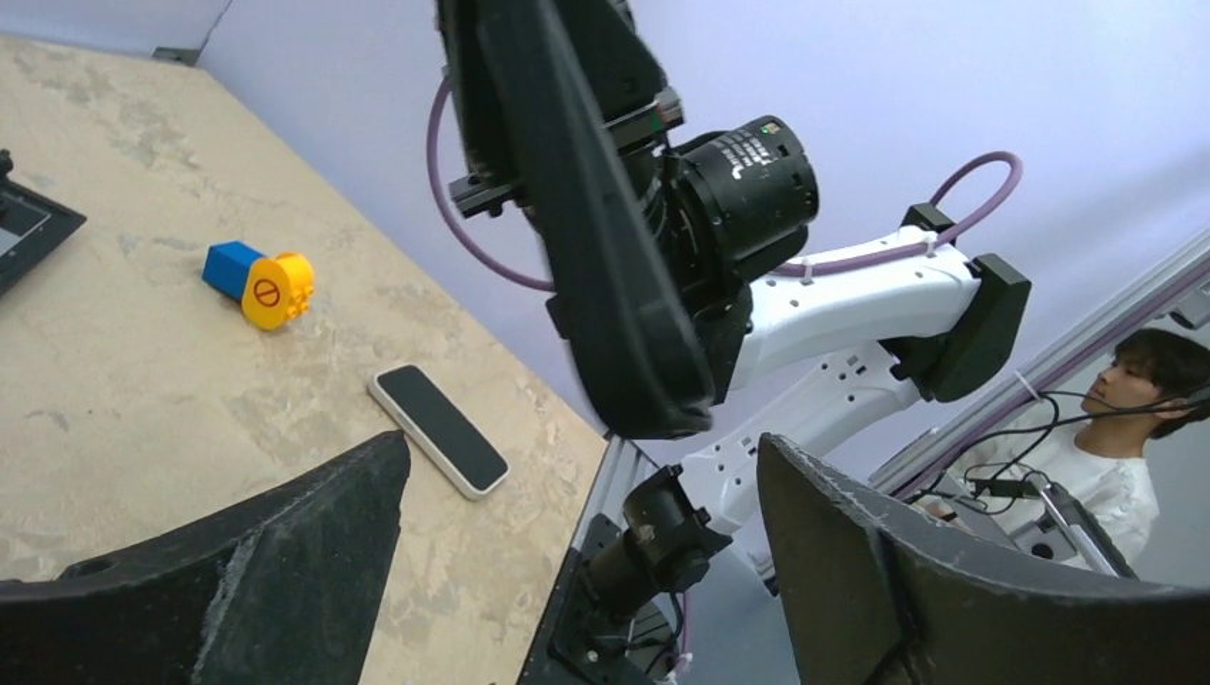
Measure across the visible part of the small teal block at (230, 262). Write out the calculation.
Actual span ≈ 4.3 cm
Edge pixels: (217, 288), (241, 243)
Span in the image = √((241 − 217)² + (288 − 243)²) = 51 px
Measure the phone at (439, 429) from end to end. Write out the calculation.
Actual span ≈ 15.2 cm
Edge pixels: (386, 371), (495, 489)
Span in the image = √((495 − 386)² + (489 − 371)²) = 161 px
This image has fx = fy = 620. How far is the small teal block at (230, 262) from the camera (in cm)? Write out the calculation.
Depth = focal length × actual span / span in the image = 620 × 4.3 / 51 = 52.3 cm
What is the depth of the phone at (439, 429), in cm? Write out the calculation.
Depth = focal length × actual span / span in the image = 620 × 15.2 / 161 = 58.5 cm
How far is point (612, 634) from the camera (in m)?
0.536
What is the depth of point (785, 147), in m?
0.273
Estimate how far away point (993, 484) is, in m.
0.793
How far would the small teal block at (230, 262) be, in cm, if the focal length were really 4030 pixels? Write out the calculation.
Depth = focal length × actual span / span in the image = 4030 × 4.3 / 51 = 339.8 cm
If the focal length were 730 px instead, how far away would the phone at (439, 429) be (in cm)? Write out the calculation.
Depth = focal length × actual span / span in the image = 730 × 15.2 / 161 = 68.9 cm
